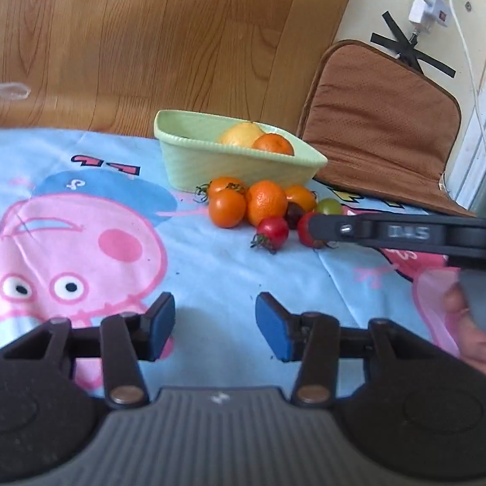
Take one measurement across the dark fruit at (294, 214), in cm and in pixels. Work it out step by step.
Real span ~ 2.3 cm
Edges: (290, 229), (297, 203)
Span in pixels = sqrt((297 - 290)**2 + (229 - 203)**2) = 27 px
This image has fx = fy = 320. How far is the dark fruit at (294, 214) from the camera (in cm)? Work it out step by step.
Depth = focal length * real span / span in pixels = 320 * 2.3 / 27 = 27.3 cm
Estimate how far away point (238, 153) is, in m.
0.262
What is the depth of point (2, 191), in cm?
22.8
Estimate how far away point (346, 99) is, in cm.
46.9
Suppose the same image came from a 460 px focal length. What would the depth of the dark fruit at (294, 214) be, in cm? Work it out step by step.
Depth = focal length * real span / span in pixels = 460 * 2.3 / 27 = 39.2 cm
